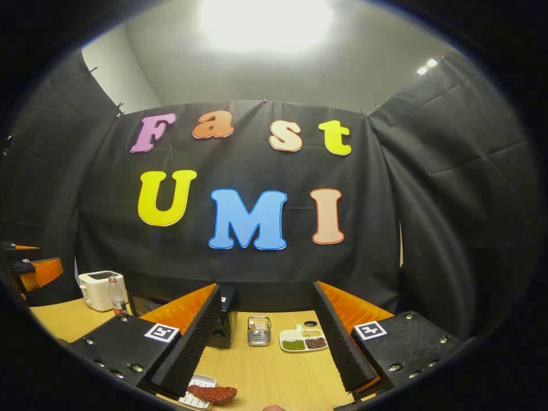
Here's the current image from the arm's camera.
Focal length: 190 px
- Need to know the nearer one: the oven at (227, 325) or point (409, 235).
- The oven at (227, 325)
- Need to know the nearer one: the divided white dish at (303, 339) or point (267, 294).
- The divided white dish at (303, 339)
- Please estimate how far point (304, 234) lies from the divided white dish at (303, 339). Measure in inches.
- 19.6 in
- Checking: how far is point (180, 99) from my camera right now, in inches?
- 69.4 in
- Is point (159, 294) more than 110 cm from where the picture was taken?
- No
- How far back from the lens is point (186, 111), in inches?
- 36.3 in
